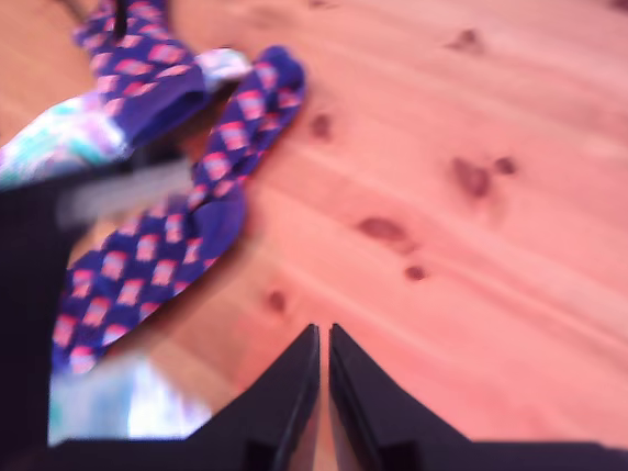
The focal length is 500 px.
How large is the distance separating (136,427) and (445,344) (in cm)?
21.7

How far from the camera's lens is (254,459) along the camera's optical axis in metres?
0.06

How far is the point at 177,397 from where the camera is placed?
1.134 ft

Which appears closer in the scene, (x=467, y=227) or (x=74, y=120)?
(x=467, y=227)

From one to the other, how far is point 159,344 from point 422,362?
188mm

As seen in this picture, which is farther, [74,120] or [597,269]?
[74,120]

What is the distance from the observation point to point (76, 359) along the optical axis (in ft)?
1.15

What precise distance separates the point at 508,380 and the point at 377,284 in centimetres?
10.5

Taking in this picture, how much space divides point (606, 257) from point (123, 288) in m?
0.34

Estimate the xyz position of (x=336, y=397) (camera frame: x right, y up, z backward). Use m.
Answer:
(0.005, -0.035, -0.107)

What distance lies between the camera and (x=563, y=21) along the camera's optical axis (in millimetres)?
422

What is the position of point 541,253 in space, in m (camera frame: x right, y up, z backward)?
(0.160, -0.012, -0.349)

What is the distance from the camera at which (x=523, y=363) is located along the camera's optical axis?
0.32 metres

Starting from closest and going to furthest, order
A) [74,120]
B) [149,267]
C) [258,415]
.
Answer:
[258,415] → [149,267] → [74,120]

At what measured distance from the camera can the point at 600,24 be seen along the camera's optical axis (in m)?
0.41

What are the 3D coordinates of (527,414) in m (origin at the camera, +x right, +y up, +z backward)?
(0.134, -0.112, -0.312)

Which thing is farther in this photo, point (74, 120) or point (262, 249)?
point (74, 120)

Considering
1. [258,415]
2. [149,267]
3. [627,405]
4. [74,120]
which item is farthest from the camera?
[74,120]

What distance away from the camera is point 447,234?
1.196 ft

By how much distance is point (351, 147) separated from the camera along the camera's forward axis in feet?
1.33

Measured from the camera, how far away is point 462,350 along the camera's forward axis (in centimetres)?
33.2

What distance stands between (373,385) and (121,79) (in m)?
0.38

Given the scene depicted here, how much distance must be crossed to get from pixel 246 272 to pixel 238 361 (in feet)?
0.22
